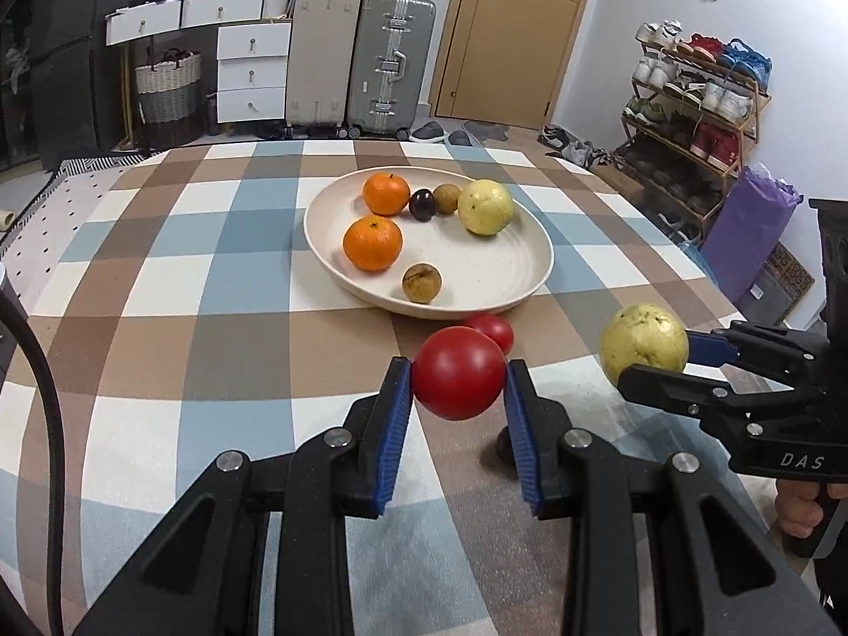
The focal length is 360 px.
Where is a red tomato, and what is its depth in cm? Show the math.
Pixel: (460, 374)
Edge pixels: (432, 414), (483, 334)
Size in the image = √((483 − 432)² + (414 − 334)²) = 95 px
Actual size ≈ 3.1 cm
Depth = focal length × actual size / size in the image = 360 × 3.1 / 95 = 11.7 cm
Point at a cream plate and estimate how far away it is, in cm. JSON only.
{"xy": [516, 271], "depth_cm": 36.1}
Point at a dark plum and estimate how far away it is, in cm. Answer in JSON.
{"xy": [422, 204], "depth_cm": 38.3}
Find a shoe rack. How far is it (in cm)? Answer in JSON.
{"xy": [699, 99], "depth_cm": 140.7}
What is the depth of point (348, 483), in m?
0.067
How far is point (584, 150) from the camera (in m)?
2.420
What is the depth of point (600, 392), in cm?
26.7
